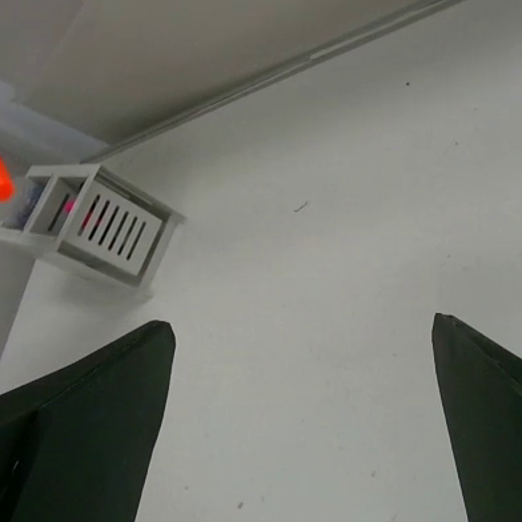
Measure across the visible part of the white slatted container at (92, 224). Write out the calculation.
Actual size ≈ 16.7 cm
Opposite edges: (32, 196), (164, 249)
Size in the image = √((164 - 32)² + (249 - 196)²) = 142 px
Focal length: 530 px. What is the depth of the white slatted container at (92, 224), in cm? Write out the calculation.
Depth = focal length · actual size / size in the image = 530 · 16.7 / 142 = 62.3 cm
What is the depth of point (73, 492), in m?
0.09
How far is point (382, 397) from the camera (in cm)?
40.8
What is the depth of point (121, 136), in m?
0.94
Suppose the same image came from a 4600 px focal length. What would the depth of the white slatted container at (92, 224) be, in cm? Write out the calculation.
Depth = focal length · actual size / size in the image = 4600 · 16.7 / 142 = 541.0 cm
